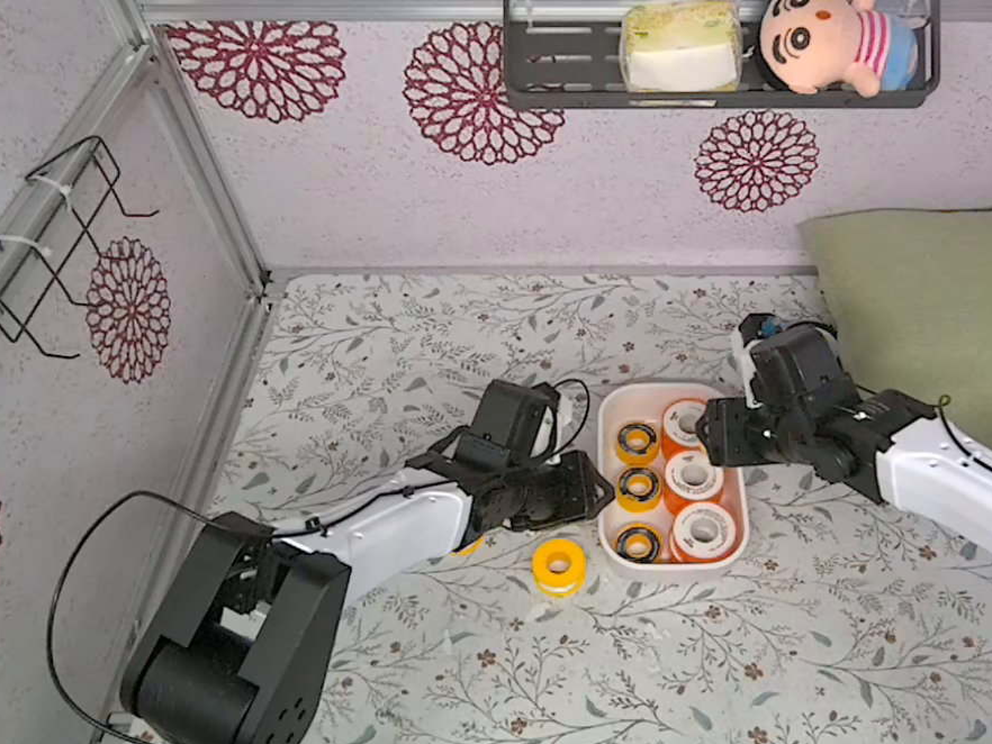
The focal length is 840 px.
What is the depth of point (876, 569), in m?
0.95
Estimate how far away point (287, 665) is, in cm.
46.0
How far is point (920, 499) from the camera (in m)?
0.60
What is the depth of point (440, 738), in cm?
83.1
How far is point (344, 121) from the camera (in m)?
1.09
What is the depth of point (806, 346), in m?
0.69
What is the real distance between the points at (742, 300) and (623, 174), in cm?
24.8
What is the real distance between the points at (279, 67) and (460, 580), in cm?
65.6
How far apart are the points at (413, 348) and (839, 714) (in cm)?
70.0
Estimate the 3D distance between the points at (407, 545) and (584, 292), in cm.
67.4
